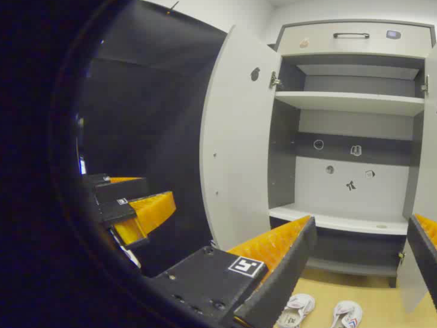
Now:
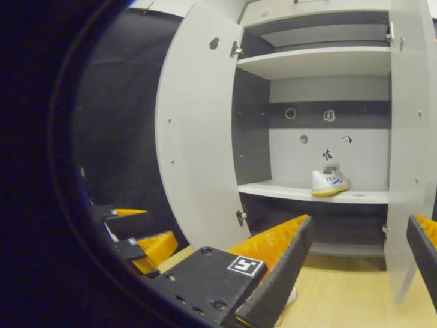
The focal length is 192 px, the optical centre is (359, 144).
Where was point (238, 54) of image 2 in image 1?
[277, 86]
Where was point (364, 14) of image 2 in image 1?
[401, 59]
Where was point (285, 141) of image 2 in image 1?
[311, 169]
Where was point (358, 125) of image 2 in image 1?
[382, 161]
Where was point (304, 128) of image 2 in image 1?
[331, 159]
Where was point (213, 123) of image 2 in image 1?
[251, 154]
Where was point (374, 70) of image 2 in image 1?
[403, 112]
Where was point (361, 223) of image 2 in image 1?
[378, 248]
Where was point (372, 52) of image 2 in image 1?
[407, 102]
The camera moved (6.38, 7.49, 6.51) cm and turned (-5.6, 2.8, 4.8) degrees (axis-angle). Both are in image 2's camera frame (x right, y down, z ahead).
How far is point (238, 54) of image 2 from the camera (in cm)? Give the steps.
In image 1: (277, 86)
Lens distortion: too large to triangulate
Depth ≈ 44.5 cm
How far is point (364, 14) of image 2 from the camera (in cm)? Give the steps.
In image 1: (401, 59)
Lens distortion: too large to triangulate
Depth ≈ 44.9 cm
